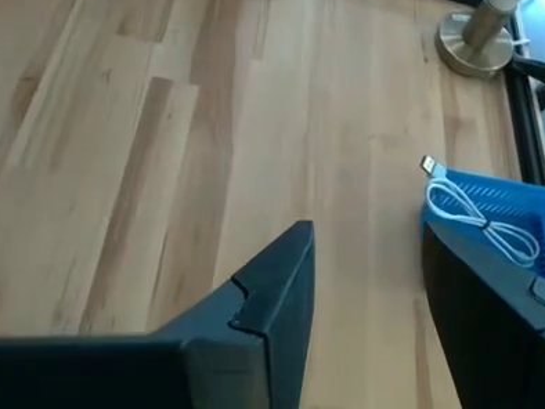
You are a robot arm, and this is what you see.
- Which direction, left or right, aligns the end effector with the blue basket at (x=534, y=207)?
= right
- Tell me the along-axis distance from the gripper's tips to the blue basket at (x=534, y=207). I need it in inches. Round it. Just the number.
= 12
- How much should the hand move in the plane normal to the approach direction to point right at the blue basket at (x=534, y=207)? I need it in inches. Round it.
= right: 8, down: 6
